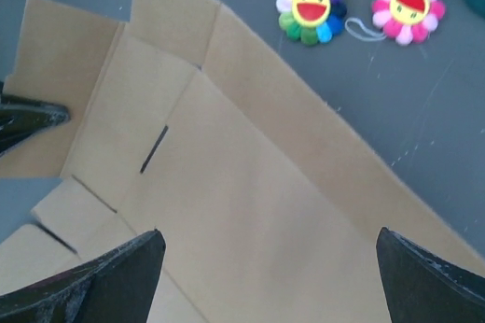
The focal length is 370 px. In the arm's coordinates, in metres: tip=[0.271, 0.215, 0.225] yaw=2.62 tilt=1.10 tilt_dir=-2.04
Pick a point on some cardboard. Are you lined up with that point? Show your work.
Cardboard: pixel (197, 139)
Spot straight below the gripper: (290, 258)
Offset right in the image ≈ -0.075 m
Offset up in the image ≈ 0.094 m
Image right, in the arm's axes = (cos(yaw), sin(yaw)) = (cos(2.62), sin(2.62)) = (-0.867, 0.498)
Image up, in the arm's axes = (-sin(yaw), cos(yaw)) = (-0.498, -0.867)
Move = offset right · image right + offset up · image up = -0.075 · (-0.867, 0.498) + 0.094 · (-0.498, -0.867) = (0.018, -0.119) m
Goal = tip + move = (0.271, 0.215) + (0.018, -0.119) = (0.289, 0.096) m
Length of the move = √(0.018² + (-0.119)²) = 0.120 m
Lined up (within 0.02 m)? 0.120 ≥ 0.02, so no
